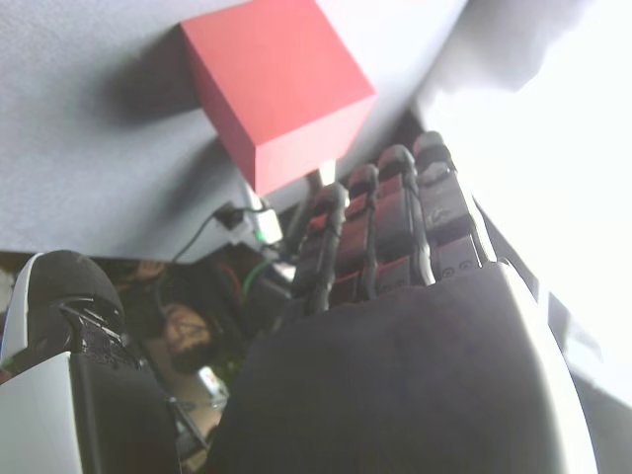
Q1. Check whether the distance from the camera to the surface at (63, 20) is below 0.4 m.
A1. Yes.

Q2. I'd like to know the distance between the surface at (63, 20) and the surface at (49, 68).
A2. 0.034 m.

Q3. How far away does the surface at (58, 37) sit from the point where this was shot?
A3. 0.180 m.

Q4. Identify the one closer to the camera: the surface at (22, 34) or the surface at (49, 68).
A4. The surface at (22, 34).

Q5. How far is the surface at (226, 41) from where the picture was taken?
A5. 0.226 m.

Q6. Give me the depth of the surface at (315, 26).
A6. 0.249 m.

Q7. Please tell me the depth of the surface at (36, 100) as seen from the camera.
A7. 0.204 m.

